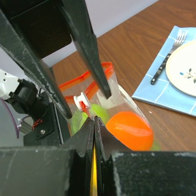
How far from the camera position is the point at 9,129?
1.906ft

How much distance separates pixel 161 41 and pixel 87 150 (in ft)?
1.853

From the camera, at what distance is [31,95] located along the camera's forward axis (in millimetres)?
473

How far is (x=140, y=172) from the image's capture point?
31mm

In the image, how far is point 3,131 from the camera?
1.926ft

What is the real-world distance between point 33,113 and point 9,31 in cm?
44.3

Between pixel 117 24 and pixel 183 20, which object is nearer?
pixel 183 20

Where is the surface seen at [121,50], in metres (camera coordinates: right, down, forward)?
(0.087, -0.175, 0.600)

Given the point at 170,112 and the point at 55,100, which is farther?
the point at 170,112

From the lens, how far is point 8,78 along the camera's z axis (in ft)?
1.426

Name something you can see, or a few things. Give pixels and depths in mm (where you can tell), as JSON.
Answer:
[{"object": "slider", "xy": [80, 100], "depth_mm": 135}, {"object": "orange", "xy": [131, 130]}]

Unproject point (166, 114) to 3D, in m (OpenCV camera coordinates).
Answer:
(0.168, 0.041, 0.392)

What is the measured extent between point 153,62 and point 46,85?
0.439 metres

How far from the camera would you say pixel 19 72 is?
0.745 meters

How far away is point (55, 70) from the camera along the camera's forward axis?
0.701m

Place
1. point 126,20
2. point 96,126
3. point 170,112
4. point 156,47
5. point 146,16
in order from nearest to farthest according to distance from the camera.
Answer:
point 96,126 < point 170,112 < point 156,47 < point 146,16 < point 126,20

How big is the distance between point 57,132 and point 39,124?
0.287 feet

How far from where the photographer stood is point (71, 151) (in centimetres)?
3.6
